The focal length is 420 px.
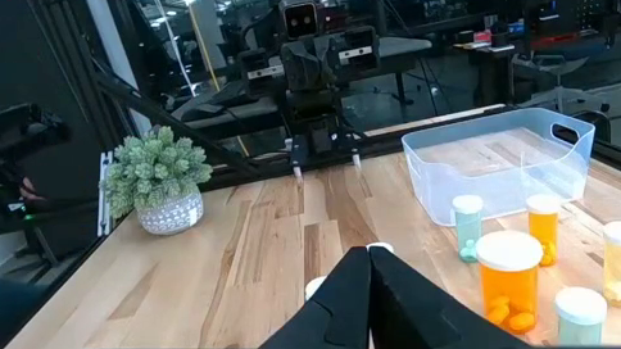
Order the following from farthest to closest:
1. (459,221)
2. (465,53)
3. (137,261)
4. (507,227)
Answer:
(465,53) > (137,261) > (507,227) > (459,221)

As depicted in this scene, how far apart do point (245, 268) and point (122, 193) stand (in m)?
0.211

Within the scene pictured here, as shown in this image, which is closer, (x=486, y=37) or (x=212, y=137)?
(x=212, y=137)

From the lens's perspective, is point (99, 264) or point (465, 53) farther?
point (465, 53)

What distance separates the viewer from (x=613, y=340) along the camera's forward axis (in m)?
0.265

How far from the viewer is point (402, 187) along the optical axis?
1.924 feet

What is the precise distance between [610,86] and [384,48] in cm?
315.0

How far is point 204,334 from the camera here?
0.377 meters

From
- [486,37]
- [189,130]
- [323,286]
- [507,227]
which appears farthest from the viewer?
[486,37]

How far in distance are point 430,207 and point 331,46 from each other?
259 mm

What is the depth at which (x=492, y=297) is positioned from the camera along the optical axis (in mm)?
292

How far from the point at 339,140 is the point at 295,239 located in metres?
0.288

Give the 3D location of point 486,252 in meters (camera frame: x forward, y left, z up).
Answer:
(0.287, -0.126, -0.055)

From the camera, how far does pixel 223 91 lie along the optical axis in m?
1.353

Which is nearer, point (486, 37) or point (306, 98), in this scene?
point (306, 98)

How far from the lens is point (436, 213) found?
461 millimetres

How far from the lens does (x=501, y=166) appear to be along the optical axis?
574 millimetres

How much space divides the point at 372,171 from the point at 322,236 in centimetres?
20.7

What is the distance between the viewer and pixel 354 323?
64mm

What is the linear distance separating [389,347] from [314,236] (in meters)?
0.432

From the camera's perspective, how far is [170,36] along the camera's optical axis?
369.3cm

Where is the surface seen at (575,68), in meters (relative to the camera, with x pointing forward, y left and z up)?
(3.303, -2.187, 0.875)

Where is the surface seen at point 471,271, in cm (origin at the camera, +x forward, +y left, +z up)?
(37.2, -15.0, -9.0)
